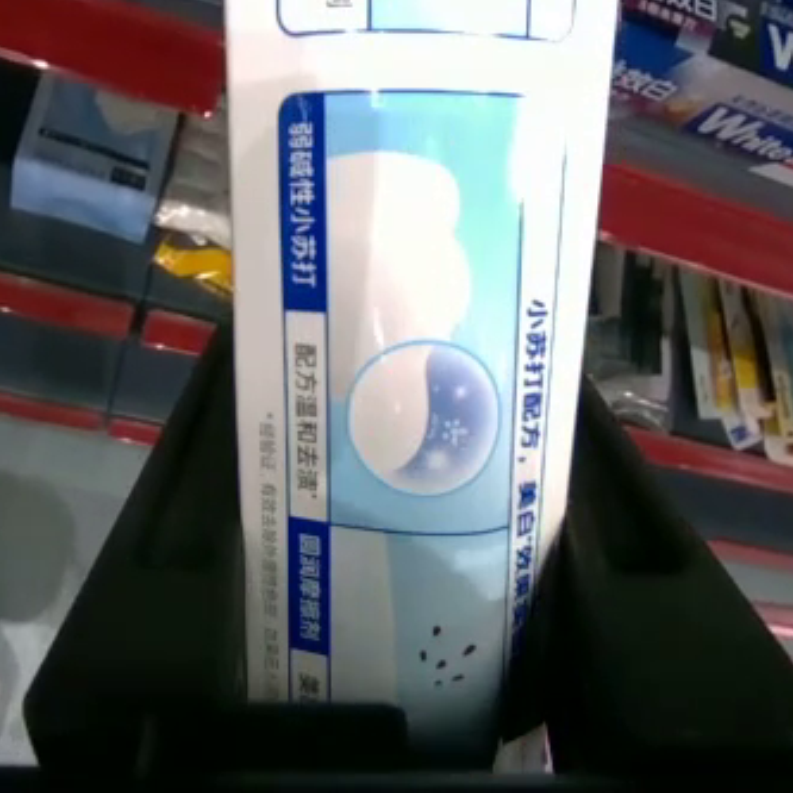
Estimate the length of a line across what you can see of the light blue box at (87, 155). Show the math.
Real size: about 11.8 cm
Opposite edges: (21, 137), (163, 177)
Size in pixels = sqrt((163 - 21)^2 + (177 - 137)^2) = 148 px
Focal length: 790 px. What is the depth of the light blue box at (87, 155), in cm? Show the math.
Distance from the camera = focal length * real size / size in pixels = 790 * 11.8 / 148 = 63.0 cm
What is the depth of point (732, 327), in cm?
81.5
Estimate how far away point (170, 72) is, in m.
0.32
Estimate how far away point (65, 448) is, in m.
1.12
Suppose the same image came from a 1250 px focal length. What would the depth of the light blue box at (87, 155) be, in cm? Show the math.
Distance from the camera = focal length * real size / size in pixels = 1250 * 11.8 / 148 = 99.7 cm
